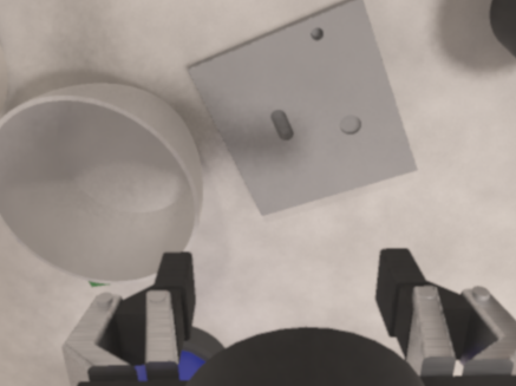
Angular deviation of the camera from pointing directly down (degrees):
33°
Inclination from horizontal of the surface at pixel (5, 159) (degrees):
81°
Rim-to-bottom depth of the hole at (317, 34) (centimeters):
0.9 centimetres
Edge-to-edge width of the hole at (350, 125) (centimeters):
1.3 centimetres
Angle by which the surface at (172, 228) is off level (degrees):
74°
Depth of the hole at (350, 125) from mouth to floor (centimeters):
0.4 centimetres
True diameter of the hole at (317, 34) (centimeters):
0.7 centimetres
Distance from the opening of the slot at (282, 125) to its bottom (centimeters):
1.0 centimetres
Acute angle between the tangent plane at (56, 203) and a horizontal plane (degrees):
73°
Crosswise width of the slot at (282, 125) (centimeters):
1.0 centimetres
